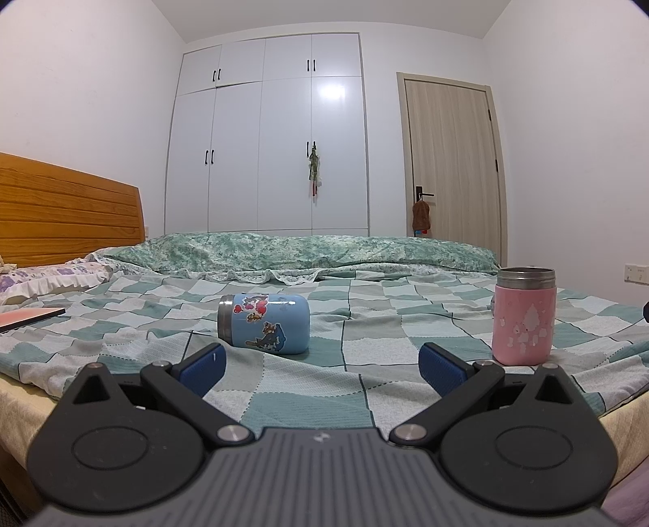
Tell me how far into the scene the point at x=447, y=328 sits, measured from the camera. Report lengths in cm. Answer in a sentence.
The distance from the camera to the point at x=447, y=328 comes out to 47cm.
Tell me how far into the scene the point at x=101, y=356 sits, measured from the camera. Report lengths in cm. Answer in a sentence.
The distance from the camera to the point at x=101, y=356 comes out to 27cm.
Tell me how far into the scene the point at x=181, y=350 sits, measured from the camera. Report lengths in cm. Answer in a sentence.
The distance from the camera to the point at x=181, y=350 comes out to 33cm.
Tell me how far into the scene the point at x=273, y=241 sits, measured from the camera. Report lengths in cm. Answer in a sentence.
The distance from the camera to the point at x=273, y=241 comes out to 133cm.
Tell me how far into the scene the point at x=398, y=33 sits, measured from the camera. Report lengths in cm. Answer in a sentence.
The distance from the camera to the point at x=398, y=33 comes out to 218cm.
